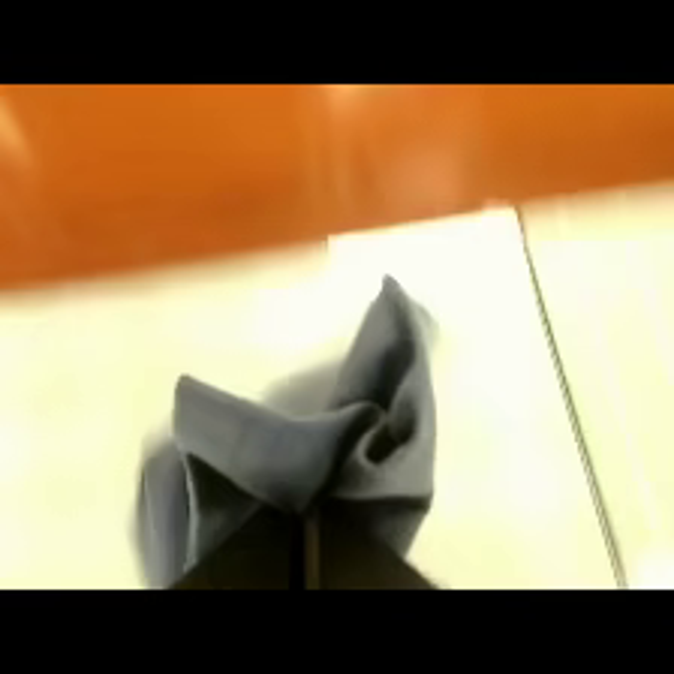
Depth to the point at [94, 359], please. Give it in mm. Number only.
550
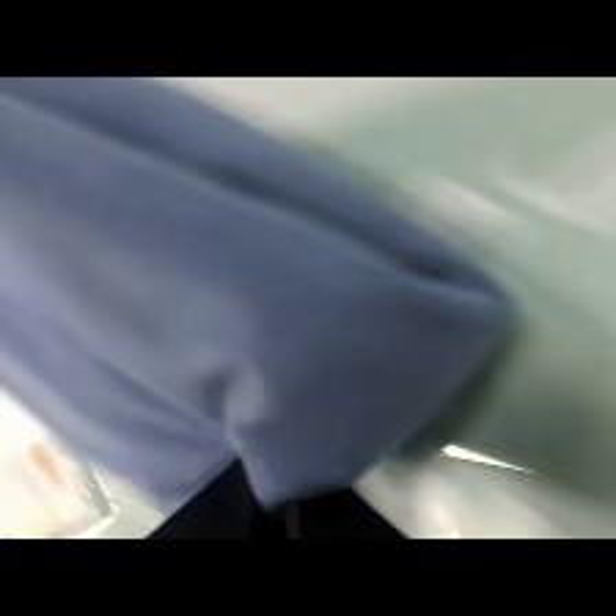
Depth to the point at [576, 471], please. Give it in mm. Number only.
125
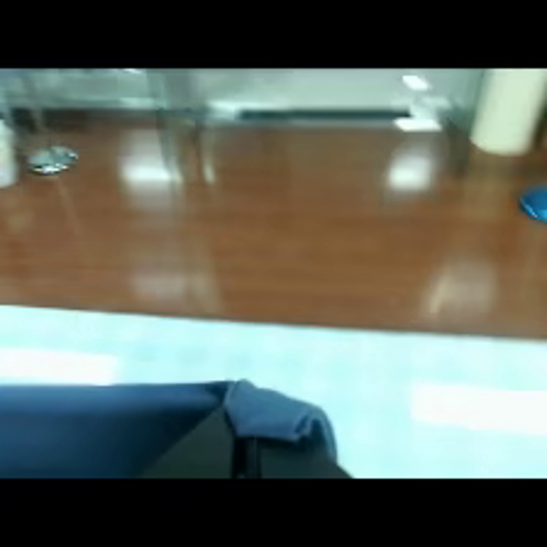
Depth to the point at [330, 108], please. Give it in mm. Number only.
1327
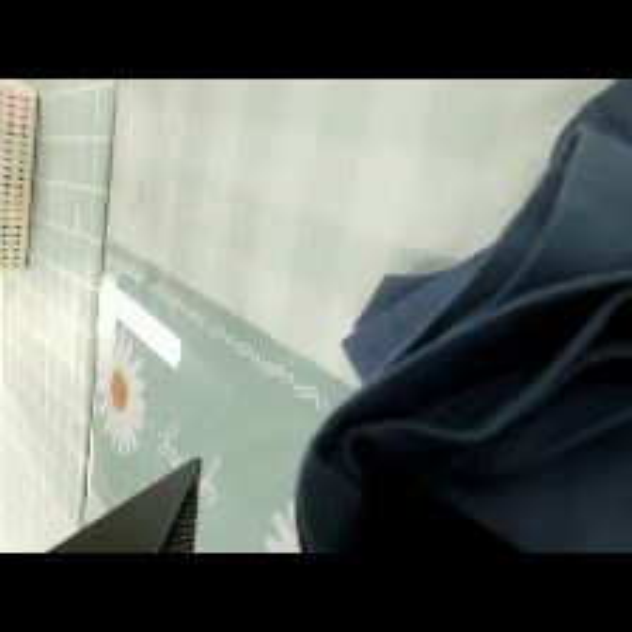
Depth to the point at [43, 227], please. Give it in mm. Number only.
820
